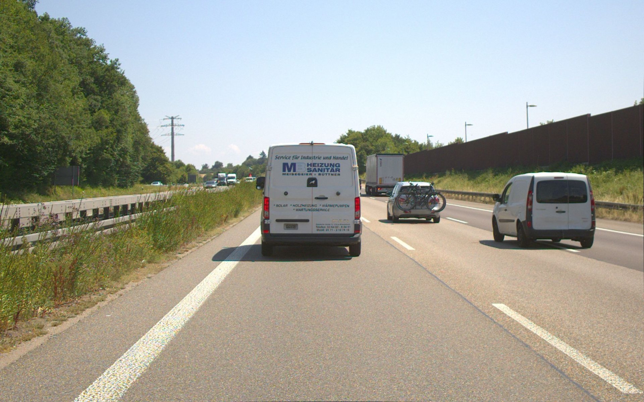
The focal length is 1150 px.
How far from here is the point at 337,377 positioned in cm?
900

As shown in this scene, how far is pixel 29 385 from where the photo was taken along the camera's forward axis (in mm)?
8630

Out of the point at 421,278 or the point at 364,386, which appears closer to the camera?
the point at 364,386

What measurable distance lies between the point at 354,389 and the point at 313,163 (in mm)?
12884

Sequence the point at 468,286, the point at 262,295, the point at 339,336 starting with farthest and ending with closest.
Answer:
the point at 468,286, the point at 262,295, the point at 339,336

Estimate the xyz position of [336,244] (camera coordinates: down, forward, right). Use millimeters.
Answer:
(862, 21175, 308)

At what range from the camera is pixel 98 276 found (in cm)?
1577

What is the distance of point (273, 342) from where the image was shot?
10978mm

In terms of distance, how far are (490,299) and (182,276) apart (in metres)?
5.51

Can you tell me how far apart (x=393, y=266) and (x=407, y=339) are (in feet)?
31.6

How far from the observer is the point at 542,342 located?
1113cm

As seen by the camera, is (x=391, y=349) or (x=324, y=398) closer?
(x=324, y=398)

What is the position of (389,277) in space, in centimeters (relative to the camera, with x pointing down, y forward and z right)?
(129, 1835, 112)

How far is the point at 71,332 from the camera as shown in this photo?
11927mm

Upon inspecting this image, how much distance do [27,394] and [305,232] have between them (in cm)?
1310

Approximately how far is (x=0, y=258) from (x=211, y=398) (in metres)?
4.18

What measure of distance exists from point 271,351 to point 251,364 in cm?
83

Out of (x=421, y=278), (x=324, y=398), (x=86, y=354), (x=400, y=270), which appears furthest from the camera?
(x=400, y=270)

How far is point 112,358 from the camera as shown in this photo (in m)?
9.92

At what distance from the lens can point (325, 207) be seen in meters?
21.2

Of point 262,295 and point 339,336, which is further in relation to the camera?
point 262,295

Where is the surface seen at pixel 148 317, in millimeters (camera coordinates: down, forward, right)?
(1347, 12948, -1932)

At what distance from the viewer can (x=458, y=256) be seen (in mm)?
24127
